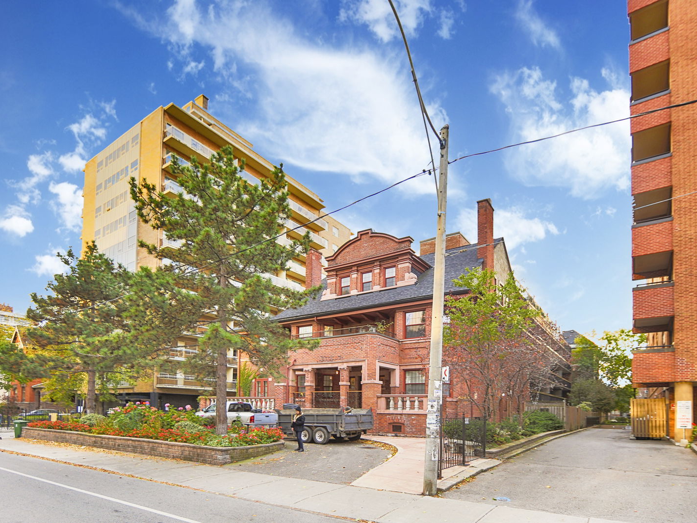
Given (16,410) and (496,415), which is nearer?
(496,415)

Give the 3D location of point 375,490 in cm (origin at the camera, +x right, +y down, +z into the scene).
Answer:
(67, 552, 1219)

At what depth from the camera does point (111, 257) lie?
5573 cm

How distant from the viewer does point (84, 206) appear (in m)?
63.6

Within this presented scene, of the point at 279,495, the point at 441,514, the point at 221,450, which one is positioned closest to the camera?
the point at 441,514

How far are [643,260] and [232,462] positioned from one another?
70.0 ft

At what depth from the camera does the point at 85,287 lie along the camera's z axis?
30004mm

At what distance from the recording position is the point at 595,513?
9.96 m

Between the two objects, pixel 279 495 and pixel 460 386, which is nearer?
pixel 279 495

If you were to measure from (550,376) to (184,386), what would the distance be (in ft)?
114

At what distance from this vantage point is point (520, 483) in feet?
42.5

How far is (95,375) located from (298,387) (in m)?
12.9

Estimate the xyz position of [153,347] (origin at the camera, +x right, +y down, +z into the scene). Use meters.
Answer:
(-7.24, 3.20, 19.02)

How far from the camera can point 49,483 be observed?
12983mm

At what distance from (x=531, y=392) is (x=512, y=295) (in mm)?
13218

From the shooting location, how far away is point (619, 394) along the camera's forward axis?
146ft

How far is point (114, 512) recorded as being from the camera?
9.72 meters

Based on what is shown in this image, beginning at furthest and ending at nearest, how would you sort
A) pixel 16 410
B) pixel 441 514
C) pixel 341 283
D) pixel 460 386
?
pixel 16 410
pixel 341 283
pixel 460 386
pixel 441 514

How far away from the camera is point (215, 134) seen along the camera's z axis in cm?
5788

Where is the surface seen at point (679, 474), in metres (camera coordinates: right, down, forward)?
(9.27, 5.95, 13.95)

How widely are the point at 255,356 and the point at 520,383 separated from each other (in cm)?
1356

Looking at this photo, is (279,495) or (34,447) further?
(34,447)

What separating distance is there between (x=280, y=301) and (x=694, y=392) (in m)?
19.6
